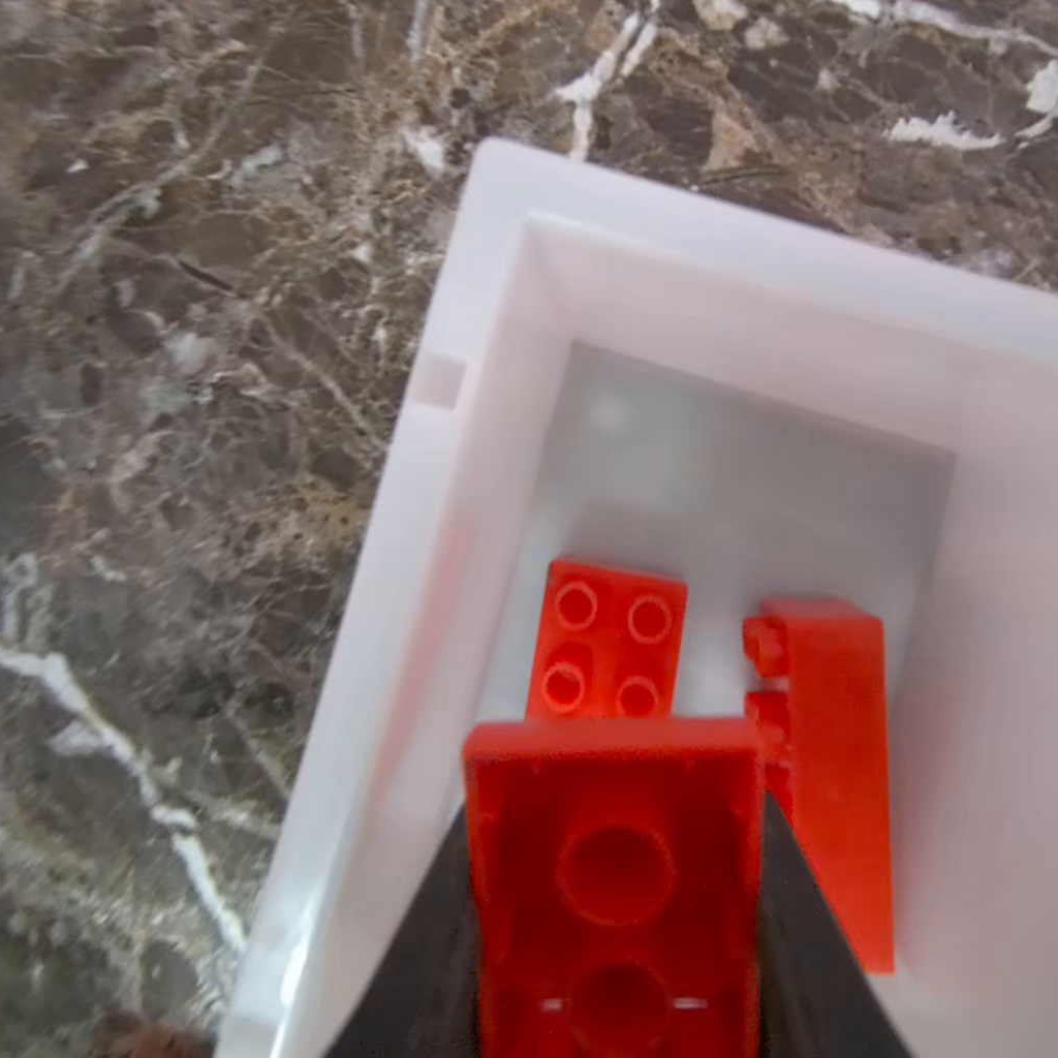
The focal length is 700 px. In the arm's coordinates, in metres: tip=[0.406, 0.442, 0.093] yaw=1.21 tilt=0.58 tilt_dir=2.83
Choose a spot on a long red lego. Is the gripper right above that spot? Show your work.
Long red lego: pixel (611, 810)
Going straight down, the gripper lands at: (609, 835)
Error right in the image ≈ 0.001 m
Error up in the image ≈ 0.012 m
Image right, in the arm's axes = (cos(yaw), sin(yaw)) = (cos(1.21), sin(1.21)) = (0.353, 0.936)
Image up, in the arm's axes = (-sin(yaw), cos(yaw)) = (-0.936, 0.353)
Move = error right · image right + error up · image up = 0.001 · (0.353, 0.936) + 0.012 · (-0.936, 0.353) = (-0.011, 0.005) m
New position = tip + move = (0.406, 0.442) + (-0.011, 0.005) = (0.395, 0.447) m
Length of the move = √((-0.011)² + 0.005²) = 0.012 m
Lined up (within 0.02 m)? 0.012 < 0.02, so yes
